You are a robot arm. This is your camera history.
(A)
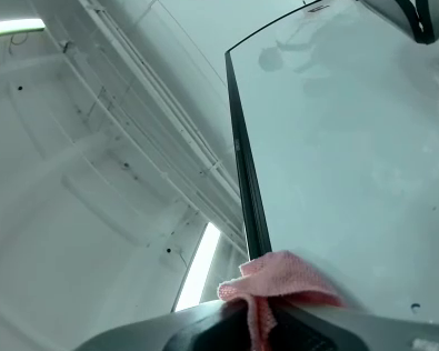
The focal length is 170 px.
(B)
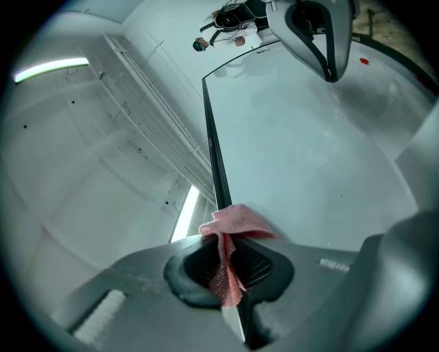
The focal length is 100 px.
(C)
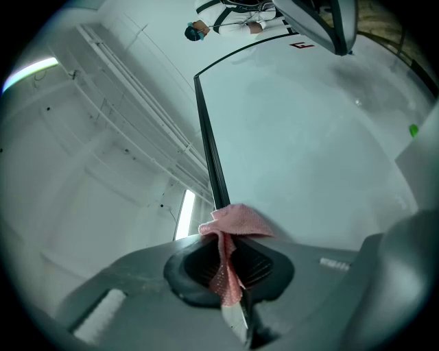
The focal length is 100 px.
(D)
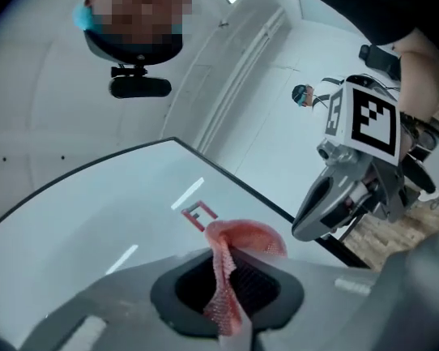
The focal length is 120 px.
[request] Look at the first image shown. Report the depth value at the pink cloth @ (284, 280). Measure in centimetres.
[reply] The depth is 8.5 cm.
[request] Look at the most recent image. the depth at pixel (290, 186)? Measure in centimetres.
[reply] 177.5 cm or so.
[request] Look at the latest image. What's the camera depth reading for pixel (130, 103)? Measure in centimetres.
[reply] Roughly 152.5 cm from the viewpoint.
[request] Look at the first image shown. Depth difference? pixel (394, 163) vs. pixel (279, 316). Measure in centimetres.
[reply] 3.0 cm.
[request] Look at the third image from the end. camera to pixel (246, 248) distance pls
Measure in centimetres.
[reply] The camera is 7.3 cm from pixel (246, 248).
